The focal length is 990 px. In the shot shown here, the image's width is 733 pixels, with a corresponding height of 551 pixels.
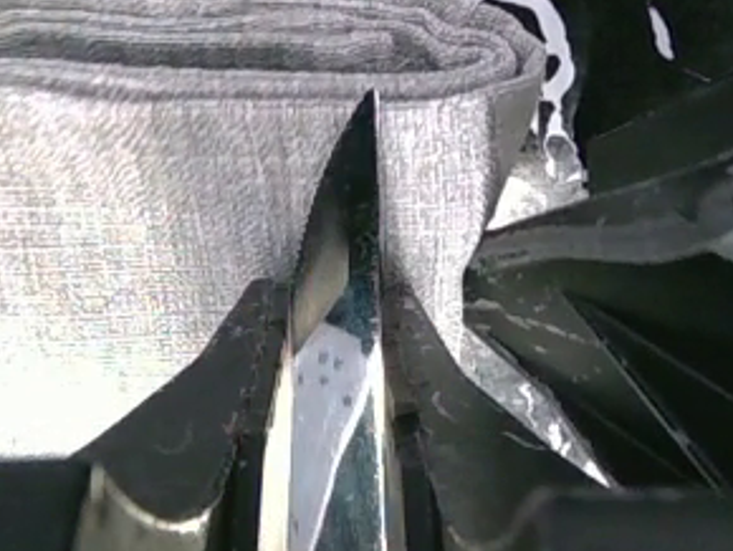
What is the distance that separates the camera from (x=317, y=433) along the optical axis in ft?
0.54

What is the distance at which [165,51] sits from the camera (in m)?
0.14

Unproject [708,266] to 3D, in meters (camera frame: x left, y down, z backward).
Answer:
(-0.036, -0.001, -0.105)

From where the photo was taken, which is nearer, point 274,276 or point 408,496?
point 408,496

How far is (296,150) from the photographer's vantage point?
13.8 centimetres

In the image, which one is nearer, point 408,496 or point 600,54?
point 408,496

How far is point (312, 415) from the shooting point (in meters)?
0.16

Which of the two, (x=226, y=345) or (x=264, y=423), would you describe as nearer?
(x=264, y=423)

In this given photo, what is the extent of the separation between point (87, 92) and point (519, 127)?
6.2cm

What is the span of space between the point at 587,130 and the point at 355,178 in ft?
0.19

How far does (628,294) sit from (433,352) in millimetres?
26

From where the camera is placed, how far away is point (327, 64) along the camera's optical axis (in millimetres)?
148

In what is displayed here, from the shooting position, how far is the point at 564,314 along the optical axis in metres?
0.13

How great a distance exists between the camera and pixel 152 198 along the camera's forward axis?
14.0 cm

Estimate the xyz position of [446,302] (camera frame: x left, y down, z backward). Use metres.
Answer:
(-0.012, 0.004, -0.153)

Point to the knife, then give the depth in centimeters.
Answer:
(355, 200), 14.2 centimeters

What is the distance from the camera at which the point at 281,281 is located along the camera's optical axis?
0.486 feet

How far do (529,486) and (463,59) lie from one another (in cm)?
8.5
